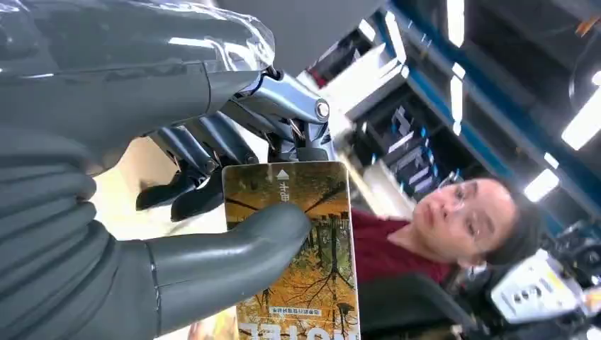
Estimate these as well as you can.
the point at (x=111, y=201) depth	1.3 feet
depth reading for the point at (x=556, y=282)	5.0 feet
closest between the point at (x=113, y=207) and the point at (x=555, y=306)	The point at (x=113, y=207)
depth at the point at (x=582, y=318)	5.0 feet
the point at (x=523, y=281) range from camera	5.2 feet
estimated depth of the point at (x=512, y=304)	5.2 feet
